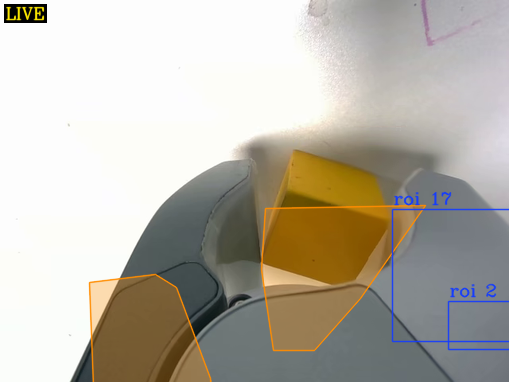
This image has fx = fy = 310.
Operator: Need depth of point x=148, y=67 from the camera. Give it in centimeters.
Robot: 13.8 centimetres
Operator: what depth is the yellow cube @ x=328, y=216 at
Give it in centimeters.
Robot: 11.3 centimetres
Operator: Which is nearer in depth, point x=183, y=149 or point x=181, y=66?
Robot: point x=181, y=66
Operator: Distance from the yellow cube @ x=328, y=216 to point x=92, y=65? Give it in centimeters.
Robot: 12.5 centimetres
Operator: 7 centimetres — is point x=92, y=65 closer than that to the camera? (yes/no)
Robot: no
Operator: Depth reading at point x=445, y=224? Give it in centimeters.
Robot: 7.6 centimetres
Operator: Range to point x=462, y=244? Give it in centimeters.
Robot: 7.0 centimetres
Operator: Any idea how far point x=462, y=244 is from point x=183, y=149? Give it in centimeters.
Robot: 12.4 centimetres
